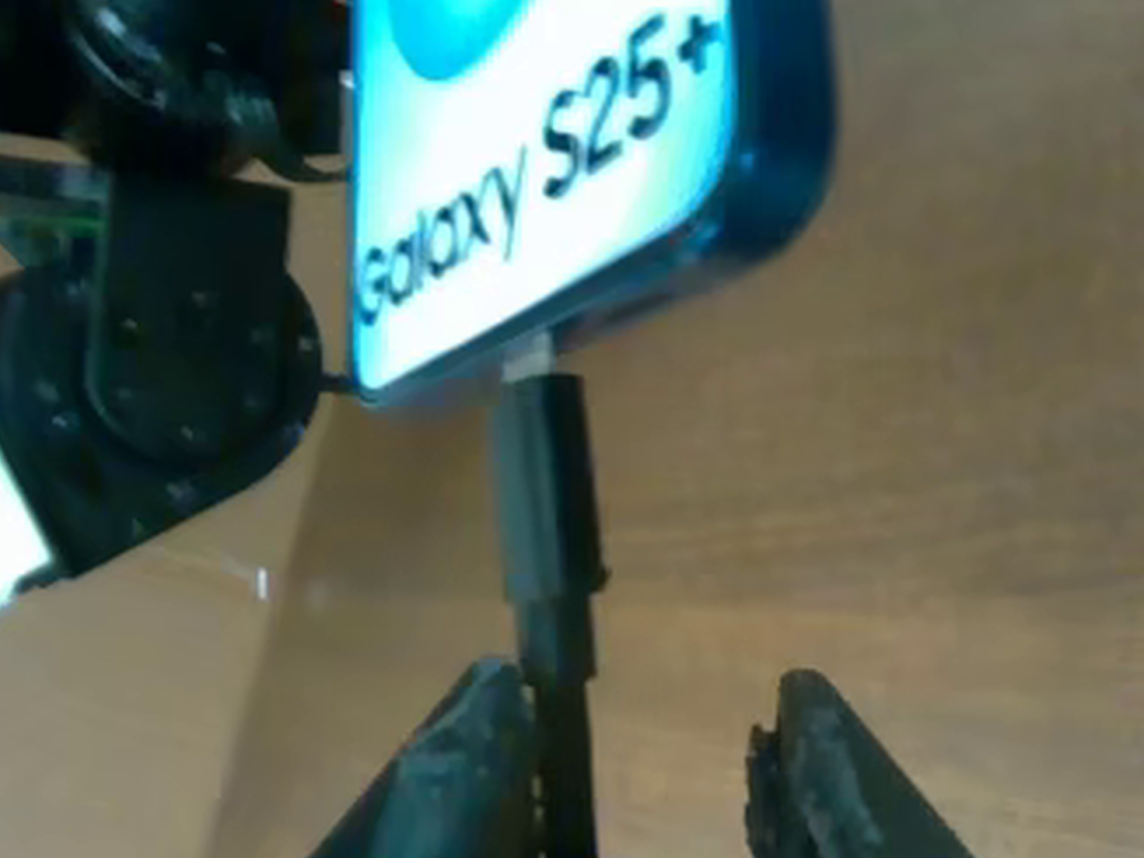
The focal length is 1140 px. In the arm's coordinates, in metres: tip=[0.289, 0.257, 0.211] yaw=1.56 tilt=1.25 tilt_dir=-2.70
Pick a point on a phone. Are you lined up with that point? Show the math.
Phone: pixel (592, 12)
Spot straight below the gripper: (655, 721)
Error right in the image ~ 0.027 m (measured parallel to the ground, though from here the point appears left of the landing spot)
Error up in the image ~ 0.043 m
Image right, in the arm's axes = (cos(yaw), sin(yaw)) = (cos(1.56), sin(1.56)) = (0.011, 1.000)
Image up, in the arm's axes = (-sin(yaw), cos(yaw)) = (-1.000, 0.011)
Move = error right * image right + error up * image up = 0.027 * (0.011, 1.000) + 0.043 * (-1.000, 0.011) = (-0.043, 0.027) m
New position = tip + move = (0.289, 0.257) + (-0.043, 0.027) = (0.246, 0.284) m
Length of the move = sqrt((-0.043)**2 + 0.027**2) = 0.051 m
Lined up (within 0.02 m)? 0.051 >= 0.02, so no
